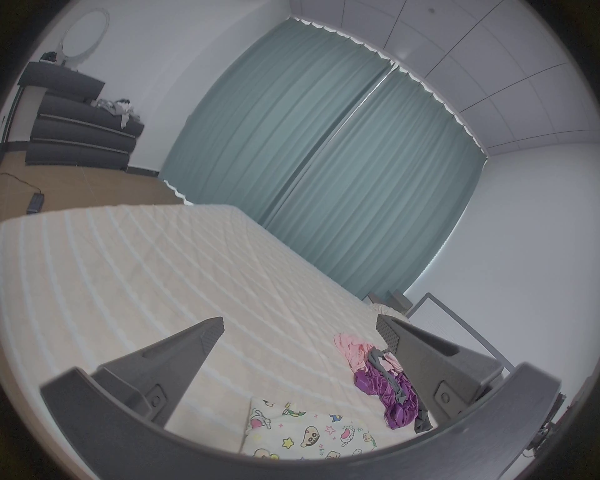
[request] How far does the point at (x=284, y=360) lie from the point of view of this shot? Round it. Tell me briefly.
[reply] Maybe 0.4m.
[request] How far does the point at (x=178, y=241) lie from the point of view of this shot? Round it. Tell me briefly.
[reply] Maybe 0.5m.
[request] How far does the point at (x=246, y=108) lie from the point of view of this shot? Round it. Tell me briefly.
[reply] Maybe 1.4m.
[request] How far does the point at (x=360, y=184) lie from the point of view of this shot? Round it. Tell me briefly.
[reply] Maybe 1.5m.
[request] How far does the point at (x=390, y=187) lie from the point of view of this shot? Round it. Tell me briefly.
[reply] Maybe 1.5m.
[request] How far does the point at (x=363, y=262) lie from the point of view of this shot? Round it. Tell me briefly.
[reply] Maybe 1.6m.
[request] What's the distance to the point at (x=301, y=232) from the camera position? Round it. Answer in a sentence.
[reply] The depth is 1.6m.
